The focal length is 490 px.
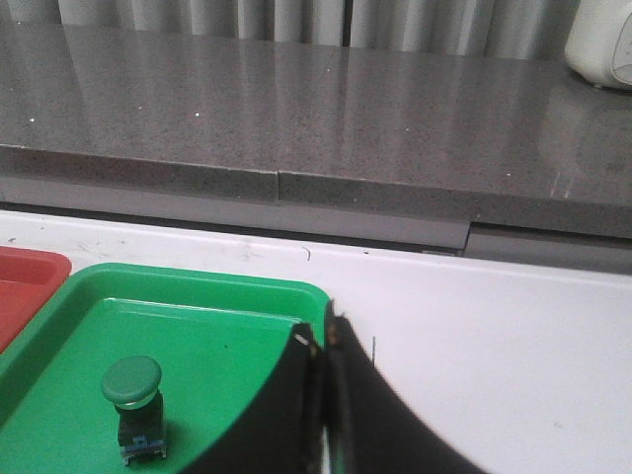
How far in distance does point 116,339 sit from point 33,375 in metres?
0.07

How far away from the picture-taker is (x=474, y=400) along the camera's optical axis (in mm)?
414

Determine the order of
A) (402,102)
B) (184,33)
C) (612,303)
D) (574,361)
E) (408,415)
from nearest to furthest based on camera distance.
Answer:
(408,415), (574,361), (612,303), (402,102), (184,33)

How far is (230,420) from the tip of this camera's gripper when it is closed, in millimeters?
303

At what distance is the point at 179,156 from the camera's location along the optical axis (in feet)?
1.88

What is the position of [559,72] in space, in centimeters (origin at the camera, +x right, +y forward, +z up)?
(47.2, 93.9, 29.3)

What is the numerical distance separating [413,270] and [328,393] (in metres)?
0.48

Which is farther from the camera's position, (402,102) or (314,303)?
(402,102)

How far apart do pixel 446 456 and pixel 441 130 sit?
25.51 inches

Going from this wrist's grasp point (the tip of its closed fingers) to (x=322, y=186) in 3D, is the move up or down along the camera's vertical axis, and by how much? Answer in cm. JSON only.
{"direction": "up", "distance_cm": 7.7}

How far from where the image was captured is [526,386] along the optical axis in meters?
0.43

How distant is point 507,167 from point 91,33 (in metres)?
0.90

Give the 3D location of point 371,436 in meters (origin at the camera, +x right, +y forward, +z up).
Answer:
(0.008, 0.069, -0.030)

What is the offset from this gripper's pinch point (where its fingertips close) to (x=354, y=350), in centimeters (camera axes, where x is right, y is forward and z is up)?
(0.5, -2.0, 0.7)

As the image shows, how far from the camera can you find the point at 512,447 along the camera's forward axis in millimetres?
378

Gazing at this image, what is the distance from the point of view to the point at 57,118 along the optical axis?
652 mm

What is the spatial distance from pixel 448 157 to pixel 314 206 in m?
0.18

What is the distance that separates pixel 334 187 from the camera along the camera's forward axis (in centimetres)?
54.9

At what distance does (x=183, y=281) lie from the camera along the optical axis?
484mm

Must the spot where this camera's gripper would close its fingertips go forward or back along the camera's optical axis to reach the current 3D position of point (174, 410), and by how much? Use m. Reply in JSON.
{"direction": "forward", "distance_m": 0.274}

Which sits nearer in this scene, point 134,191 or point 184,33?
point 134,191

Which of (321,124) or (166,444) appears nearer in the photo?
(166,444)

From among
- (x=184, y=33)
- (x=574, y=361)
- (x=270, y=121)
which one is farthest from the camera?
(x=184, y=33)

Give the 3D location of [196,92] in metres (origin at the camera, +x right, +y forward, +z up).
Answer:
(-0.182, 0.761, 0.208)

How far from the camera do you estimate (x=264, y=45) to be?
1.02 meters

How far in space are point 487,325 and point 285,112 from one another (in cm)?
40.4

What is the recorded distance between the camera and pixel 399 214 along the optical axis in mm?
559
